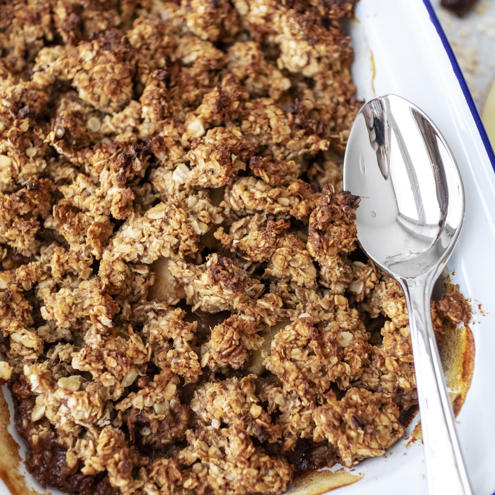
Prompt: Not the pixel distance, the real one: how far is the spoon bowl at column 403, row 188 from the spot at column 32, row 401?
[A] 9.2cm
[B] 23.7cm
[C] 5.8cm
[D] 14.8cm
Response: D

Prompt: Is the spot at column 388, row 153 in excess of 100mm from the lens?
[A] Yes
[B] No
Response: A

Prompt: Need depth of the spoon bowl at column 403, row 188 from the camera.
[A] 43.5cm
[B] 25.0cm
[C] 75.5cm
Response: B

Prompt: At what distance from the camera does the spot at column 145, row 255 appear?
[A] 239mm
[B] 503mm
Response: A

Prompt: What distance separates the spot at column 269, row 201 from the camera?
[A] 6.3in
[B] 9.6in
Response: B

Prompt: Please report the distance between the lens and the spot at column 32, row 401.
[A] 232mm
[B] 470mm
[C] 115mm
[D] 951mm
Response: A

